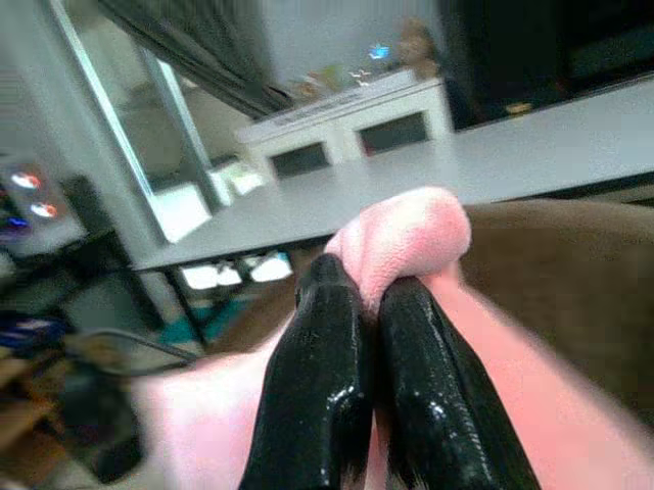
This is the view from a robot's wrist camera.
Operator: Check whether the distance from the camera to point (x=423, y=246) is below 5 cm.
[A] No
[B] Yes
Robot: [A]
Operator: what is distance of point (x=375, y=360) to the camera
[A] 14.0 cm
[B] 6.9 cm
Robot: [B]
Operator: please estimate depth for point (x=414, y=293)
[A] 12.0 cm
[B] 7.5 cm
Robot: [B]
